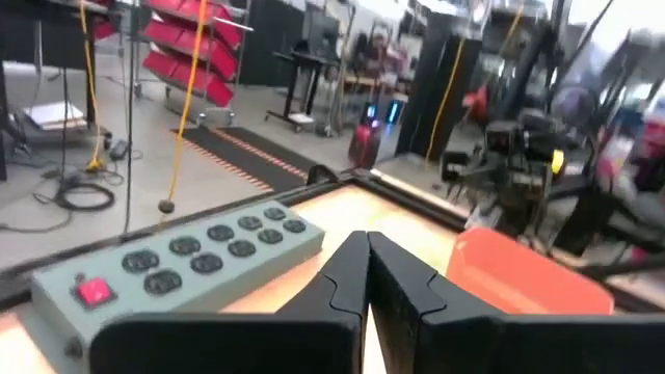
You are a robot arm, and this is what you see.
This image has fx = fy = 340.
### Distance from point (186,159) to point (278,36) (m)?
about 2.752 metres

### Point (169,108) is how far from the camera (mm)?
about 3847 millimetres

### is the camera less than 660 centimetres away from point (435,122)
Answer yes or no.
yes

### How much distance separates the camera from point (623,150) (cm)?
about 99.3 centimetres

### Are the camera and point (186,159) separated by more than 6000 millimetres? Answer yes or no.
no

